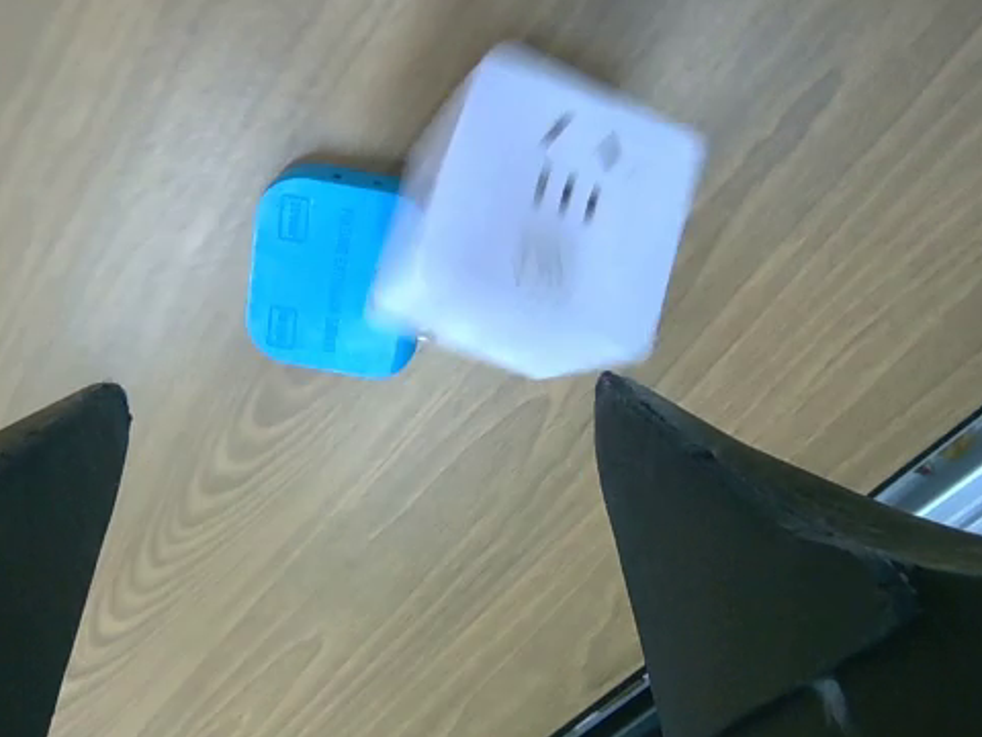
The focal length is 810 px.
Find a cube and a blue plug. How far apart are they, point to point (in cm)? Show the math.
Cube: pixel (543, 215), depth ≈ 18.6 cm
Blue plug: pixel (316, 297), depth ≈ 26.4 cm
Difference in the image plane ≈ 6.2 cm
Depth difference = 26.4 - 18.6 = 7.8 cm
Straight-line distance = √(difference in the image plane² + depth difference²) = √(6.2² + 7.8²) = 10.0 cm
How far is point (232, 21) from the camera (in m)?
0.245
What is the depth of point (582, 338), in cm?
18.7
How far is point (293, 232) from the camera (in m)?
0.255
